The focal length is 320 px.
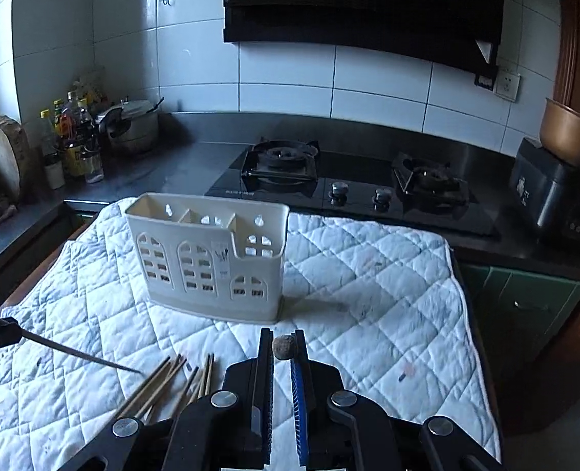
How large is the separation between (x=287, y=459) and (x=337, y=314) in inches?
8.21

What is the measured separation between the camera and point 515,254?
2.013 ft

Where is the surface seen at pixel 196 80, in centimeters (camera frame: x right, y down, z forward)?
(-33.2, -57.3, 102.3)

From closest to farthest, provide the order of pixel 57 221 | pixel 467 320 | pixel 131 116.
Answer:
pixel 467 320, pixel 57 221, pixel 131 116

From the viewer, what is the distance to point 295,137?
1.066 meters

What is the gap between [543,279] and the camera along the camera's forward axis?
60.6cm

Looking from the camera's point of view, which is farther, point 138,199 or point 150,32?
point 150,32

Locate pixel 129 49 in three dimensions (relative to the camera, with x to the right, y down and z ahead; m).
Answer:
(-0.615, -0.748, 0.965)

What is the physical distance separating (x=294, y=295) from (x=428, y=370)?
8.30 inches

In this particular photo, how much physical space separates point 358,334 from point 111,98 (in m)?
1.294

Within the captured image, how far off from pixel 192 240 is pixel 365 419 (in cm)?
29.8

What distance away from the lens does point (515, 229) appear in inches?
27.86

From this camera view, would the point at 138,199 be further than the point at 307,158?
No

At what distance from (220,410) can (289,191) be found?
0.727m

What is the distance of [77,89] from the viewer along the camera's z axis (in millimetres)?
913

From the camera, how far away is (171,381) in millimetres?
308

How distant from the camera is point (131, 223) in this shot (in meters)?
0.338

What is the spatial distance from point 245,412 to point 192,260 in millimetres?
296

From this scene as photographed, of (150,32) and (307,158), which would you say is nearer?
(307,158)

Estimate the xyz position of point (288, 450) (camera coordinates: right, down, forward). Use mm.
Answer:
(0, 206, 254)

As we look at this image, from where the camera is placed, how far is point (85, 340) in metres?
0.335

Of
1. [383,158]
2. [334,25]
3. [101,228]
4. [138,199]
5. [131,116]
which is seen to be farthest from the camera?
[383,158]

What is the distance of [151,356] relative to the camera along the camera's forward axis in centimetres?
33.3
